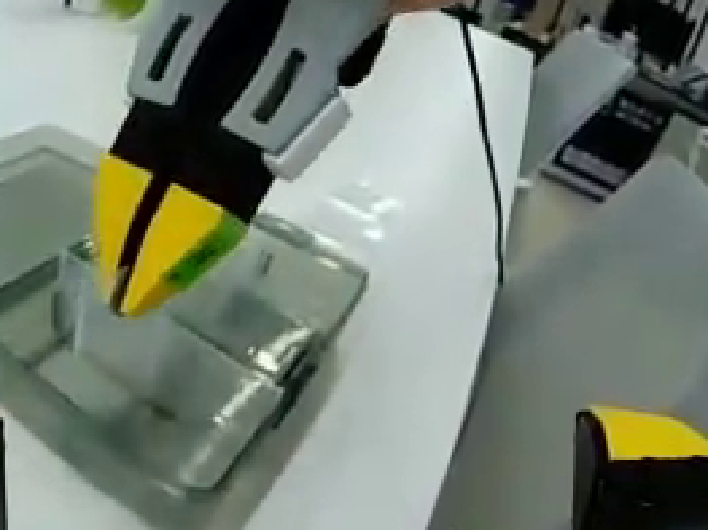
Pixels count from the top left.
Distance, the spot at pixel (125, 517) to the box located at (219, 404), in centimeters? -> About 7.5 cm
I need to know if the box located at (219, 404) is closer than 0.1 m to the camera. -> No
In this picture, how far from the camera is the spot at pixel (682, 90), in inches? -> About 100.2 in
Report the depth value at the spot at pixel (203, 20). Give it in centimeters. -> About 17.4 cm
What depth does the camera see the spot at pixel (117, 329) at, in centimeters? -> About 26.2 cm
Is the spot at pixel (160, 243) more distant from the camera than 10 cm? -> Yes
